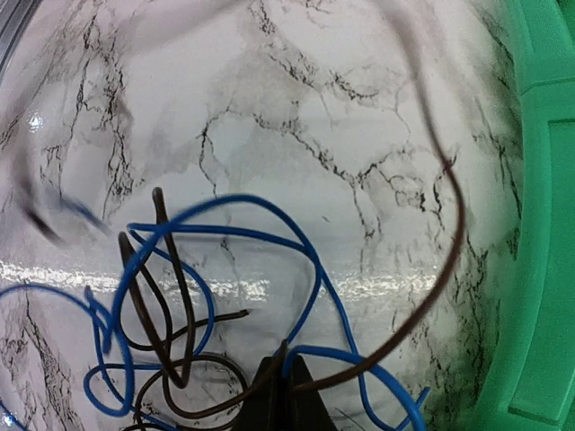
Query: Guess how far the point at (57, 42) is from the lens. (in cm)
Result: ~13.4 centimeters.
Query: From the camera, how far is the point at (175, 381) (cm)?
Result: ~9.5 centimeters.
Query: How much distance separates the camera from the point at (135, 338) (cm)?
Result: ~9.9 centimeters.
